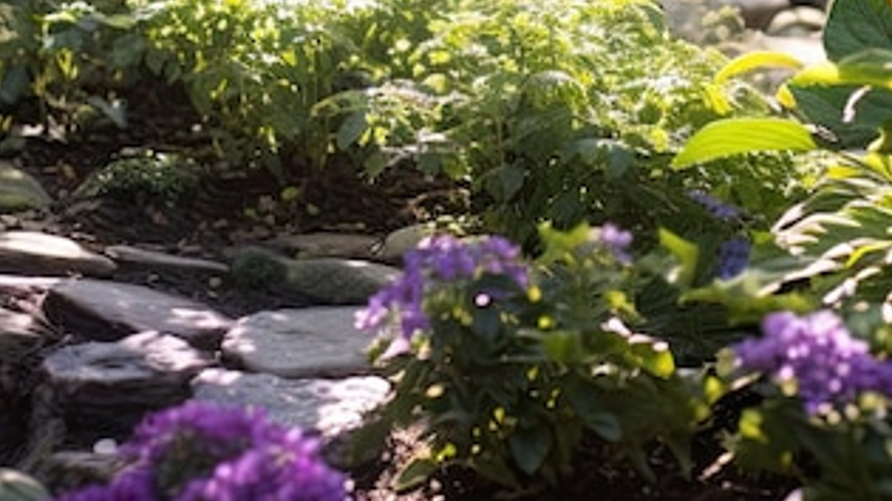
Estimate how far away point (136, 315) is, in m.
3.69
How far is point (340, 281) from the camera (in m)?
4.05
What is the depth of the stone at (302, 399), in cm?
330.5
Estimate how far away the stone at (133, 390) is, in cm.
334.4
